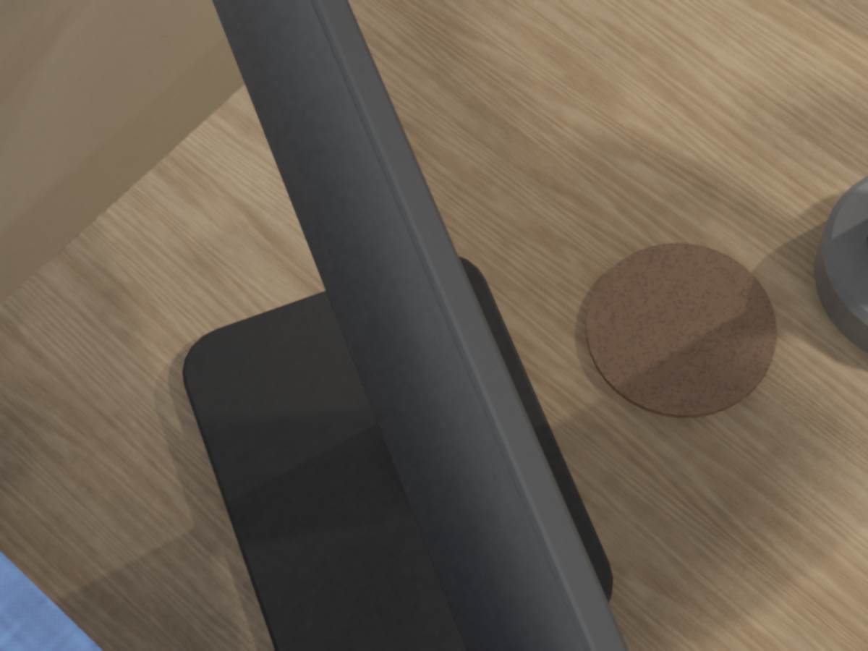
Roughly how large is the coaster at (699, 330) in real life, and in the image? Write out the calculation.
Actual size ≈ 10.0 cm
Opposite edges: (586, 330), (776, 330)
Size in the image = 776 − 586 = 190 px
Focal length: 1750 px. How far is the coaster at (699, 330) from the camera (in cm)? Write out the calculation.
Distance from the camera = focal length × actual size / size in the image = 1750 × 10.0 / 190 = 92.1 cm
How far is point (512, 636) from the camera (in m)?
0.553
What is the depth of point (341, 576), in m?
0.869
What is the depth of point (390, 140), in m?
0.459
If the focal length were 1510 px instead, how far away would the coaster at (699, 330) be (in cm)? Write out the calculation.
Distance from the camera = focal length × actual size / size in the image = 1510 × 10.0 / 190 = 79.5 cm
